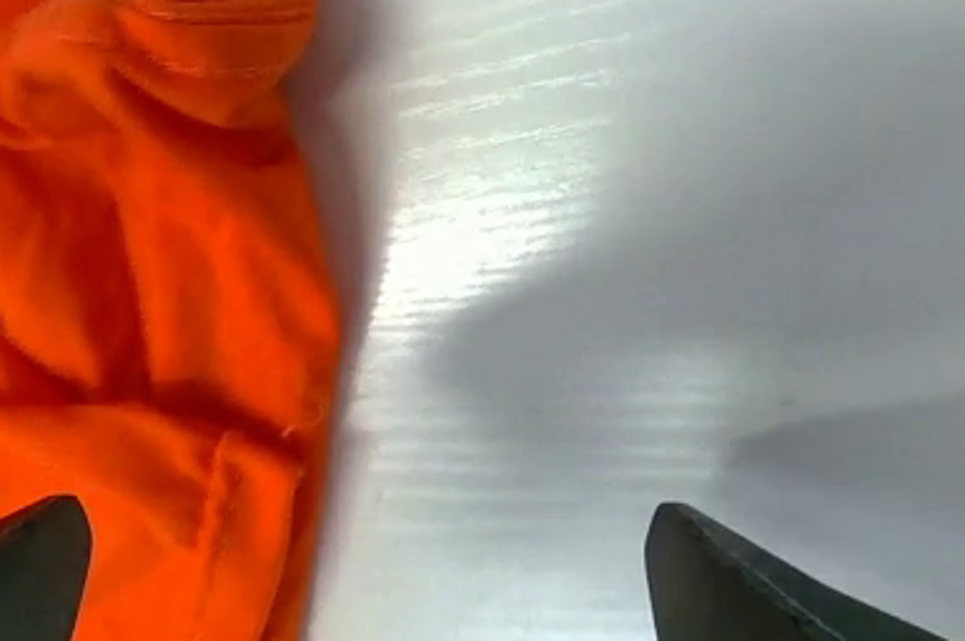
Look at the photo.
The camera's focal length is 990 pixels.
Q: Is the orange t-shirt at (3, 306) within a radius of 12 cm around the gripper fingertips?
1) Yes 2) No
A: 1) Yes
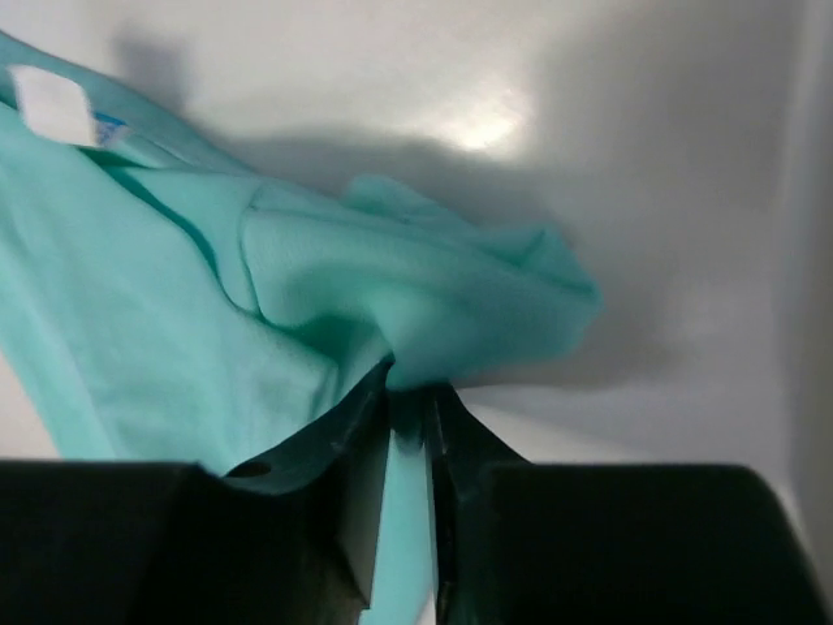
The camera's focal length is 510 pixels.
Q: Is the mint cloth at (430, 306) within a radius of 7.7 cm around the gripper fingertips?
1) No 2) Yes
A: 2) Yes
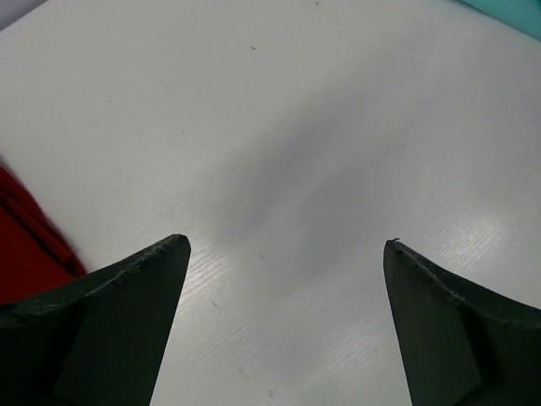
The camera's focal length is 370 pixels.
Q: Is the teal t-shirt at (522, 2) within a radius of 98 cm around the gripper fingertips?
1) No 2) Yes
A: 2) Yes
